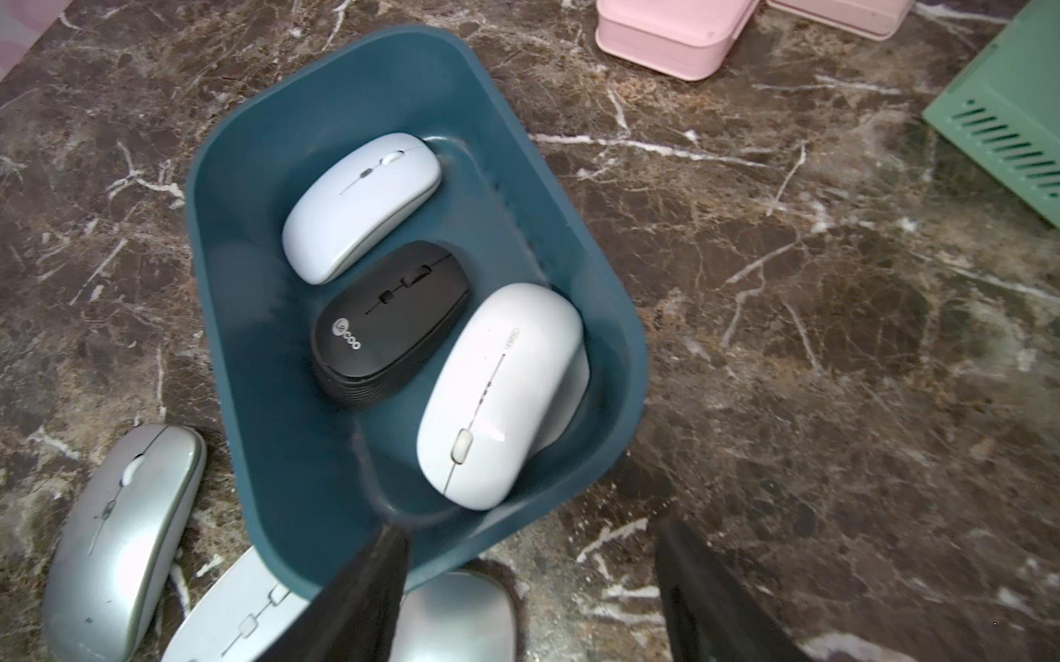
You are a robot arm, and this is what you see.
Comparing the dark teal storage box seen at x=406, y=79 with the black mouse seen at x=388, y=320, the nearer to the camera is the black mouse.
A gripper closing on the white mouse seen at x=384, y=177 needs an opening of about 55 mm.
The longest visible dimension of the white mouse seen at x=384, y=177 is 110 mm.
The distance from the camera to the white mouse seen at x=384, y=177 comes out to 227 mm.
